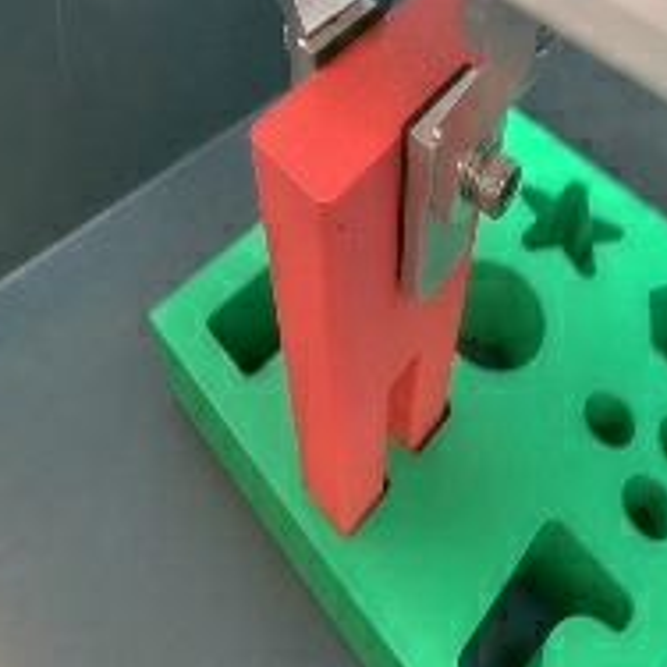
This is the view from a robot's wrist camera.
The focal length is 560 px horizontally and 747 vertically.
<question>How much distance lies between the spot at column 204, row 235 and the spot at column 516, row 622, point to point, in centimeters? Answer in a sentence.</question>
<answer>The spot at column 204, row 235 and the spot at column 516, row 622 sit about 24.6 cm from each other.</answer>
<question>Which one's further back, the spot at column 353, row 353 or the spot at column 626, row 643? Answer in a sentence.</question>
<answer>Comparing how far the spot at column 353, row 353 and the spot at column 626, row 643 are from the camera, the farther is the spot at column 626, row 643.</answer>
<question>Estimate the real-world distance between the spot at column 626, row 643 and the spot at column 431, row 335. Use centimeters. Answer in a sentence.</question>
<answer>The direct distance between the spot at column 626, row 643 and the spot at column 431, row 335 works out to 11.2 cm.</answer>
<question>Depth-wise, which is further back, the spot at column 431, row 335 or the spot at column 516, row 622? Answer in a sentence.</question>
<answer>Between the spot at column 431, row 335 and the spot at column 516, row 622, the object deeper in the scene is the spot at column 516, row 622.</answer>
